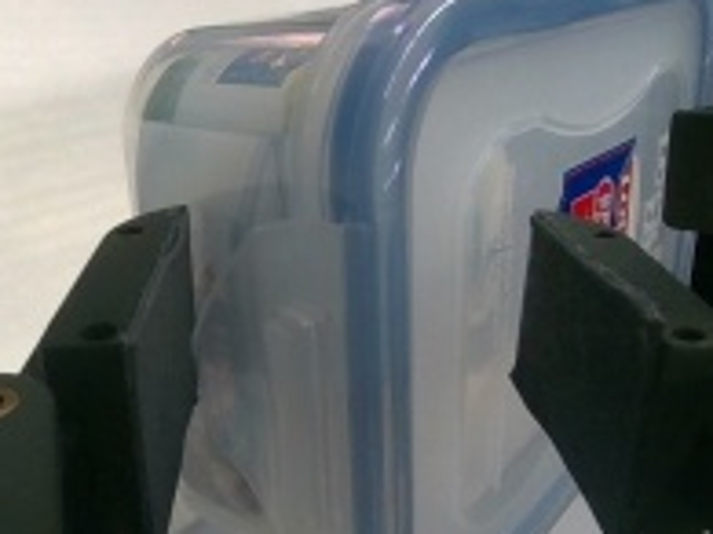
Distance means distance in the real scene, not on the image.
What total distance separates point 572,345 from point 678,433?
1.7 cm

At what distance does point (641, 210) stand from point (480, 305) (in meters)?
0.07

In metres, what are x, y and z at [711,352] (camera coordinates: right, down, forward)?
(0.032, 0.008, 0.073)

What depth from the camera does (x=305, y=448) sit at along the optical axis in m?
0.11

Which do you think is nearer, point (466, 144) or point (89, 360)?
point (89, 360)

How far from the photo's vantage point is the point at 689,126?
5.82 inches

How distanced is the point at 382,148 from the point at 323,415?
0.114 ft

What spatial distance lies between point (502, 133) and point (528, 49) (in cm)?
1.2

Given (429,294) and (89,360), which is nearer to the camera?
(89,360)

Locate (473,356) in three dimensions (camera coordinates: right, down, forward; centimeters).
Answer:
(1.7, 1.3, 11.9)

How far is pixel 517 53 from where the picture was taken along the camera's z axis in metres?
0.11

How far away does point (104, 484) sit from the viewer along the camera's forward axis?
0.08 metres

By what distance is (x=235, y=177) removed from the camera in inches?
4.16

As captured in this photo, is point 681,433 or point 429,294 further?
point 429,294

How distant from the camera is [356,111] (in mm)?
90

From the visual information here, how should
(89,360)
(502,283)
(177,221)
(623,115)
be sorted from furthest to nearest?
(623,115) → (502,283) → (177,221) → (89,360)

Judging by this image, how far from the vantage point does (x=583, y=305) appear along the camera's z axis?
0.09 metres

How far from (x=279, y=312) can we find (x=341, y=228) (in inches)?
0.67

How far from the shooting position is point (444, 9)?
0.10 meters

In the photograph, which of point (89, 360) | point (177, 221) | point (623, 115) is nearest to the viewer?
point (89, 360)

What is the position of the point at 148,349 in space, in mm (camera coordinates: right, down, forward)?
(-21, 8, 79)

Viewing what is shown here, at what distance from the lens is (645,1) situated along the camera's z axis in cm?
14.2

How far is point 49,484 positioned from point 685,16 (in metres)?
0.15
